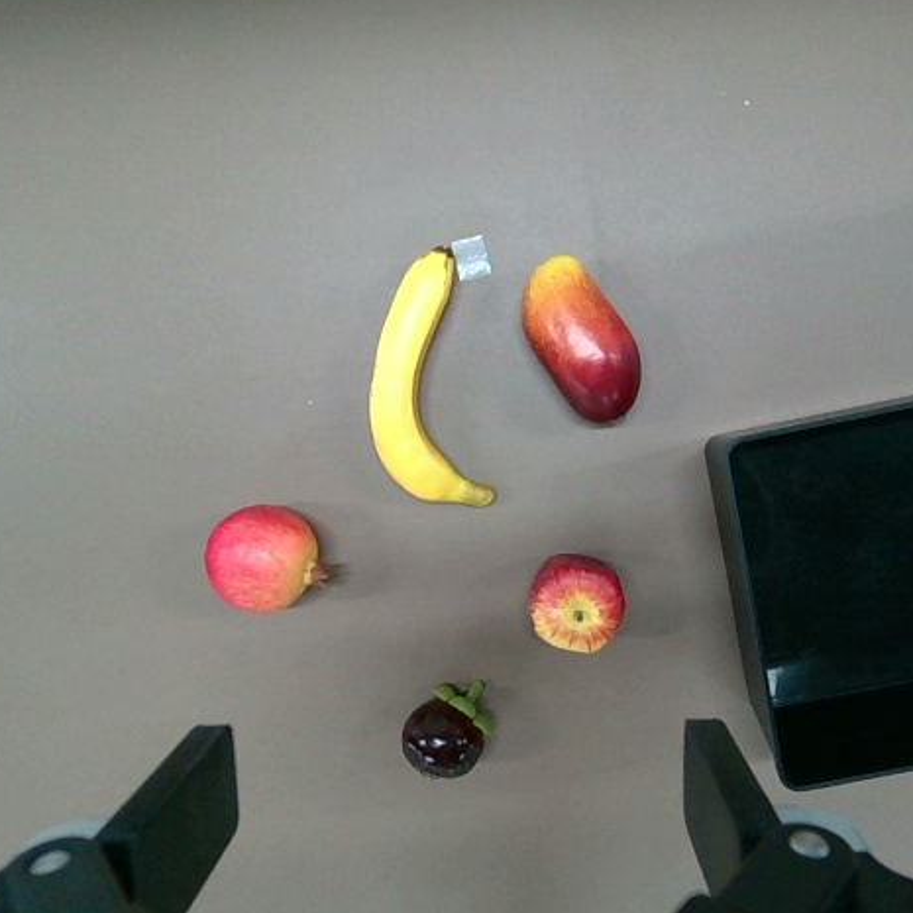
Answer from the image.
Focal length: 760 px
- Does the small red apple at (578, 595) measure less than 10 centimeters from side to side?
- yes
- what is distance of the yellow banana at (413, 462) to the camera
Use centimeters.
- around 54.8 centimeters
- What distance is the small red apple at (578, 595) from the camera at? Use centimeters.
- around 52.4 centimeters
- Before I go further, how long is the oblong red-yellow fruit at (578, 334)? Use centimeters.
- around 11.6 centimeters
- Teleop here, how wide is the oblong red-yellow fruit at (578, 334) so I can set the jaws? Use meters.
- around 0.062 meters
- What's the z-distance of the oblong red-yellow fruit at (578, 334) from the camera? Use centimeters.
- around 51.3 centimeters
